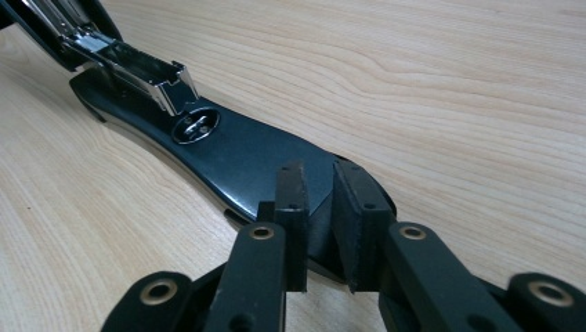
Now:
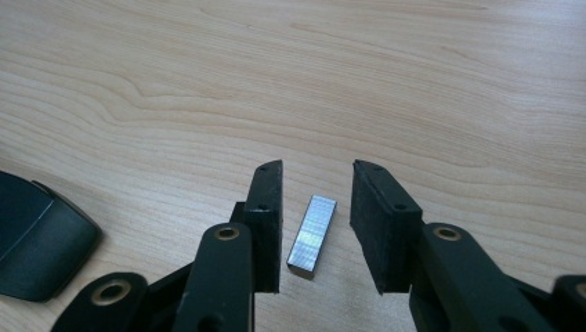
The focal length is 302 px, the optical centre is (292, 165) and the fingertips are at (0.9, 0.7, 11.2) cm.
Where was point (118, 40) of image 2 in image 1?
[339, 19]
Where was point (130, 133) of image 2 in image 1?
[385, 106]
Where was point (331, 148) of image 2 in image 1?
out of view
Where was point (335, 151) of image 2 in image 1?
out of view
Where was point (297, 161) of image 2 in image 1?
out of view
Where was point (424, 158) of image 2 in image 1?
out of view
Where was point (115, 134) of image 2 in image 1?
[367, 106]
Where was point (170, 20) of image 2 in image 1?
[393, 3]
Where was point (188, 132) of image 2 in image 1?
[463, 113]
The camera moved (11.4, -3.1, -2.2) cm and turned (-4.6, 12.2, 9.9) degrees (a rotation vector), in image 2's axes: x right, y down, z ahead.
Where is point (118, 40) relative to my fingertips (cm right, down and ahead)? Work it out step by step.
In image 1: (339, 19)
Lens distortion: small
With the camera's turn undone = (339, 19) rotated by (4.6, -12.2, -9.9) degrees = (246, -12)
Parallax in x = 246 - 118 = 128 px
Pixels from centre = 246 - 292 = -46 px
Depth = (focal length · move right - pixels from centre · move ahead) / parallax = (302 · 11.4 - (-46) · (-2.2)) / 128 = (3442.8 - 101.2) / 128 = 3341.6 / 128 = 26.1 cm
Right of the camera ≈ -15.3 cm
Down from the camera ≈ -10.9 cm
Offset = (right, down, depth) - fingertips = (-15.3, -10.9, 26.1) - (0.9, 0.7, 11.2) = (-16.2, -11.6, 14.9) cm
Between the fingers? no
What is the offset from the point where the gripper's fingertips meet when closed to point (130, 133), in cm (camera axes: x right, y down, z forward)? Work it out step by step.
In image 1: (385, 106)
Lens distortion: small
With the camera's turn undone = (385, 106) rotated by (4.6, -12.2, -9.9) degrees = (306, 74)
Parallax in x = 306 - 130 = 176 px
Pixels from centre = 306 - 292 = 14 px
Depth = (focal length · move right - pixels from centre · move ahead) / parallax = (302 · 11.4 - 14 · (-2.2)) / 176 = (3442.8 - (-30.8)) / 176 = 3473.6 / 176 = 19.7 cm
Right of the camera = (x - centre x) · depth / focal length = (130 - 292) · 19.7 / 302 = -10.6 cm
Down from the camera = (y - centre y) · depth / focal length = (133 - 165) · 19.7 / 302 = -2.1 cm
Offset = (right, down, depth) - fingertips = (-10.6, -2.1, 19.7) - (0.9, 0.7, 11.2) = (-11.5, -2.8, 8.5) cm
Between the fingers? no
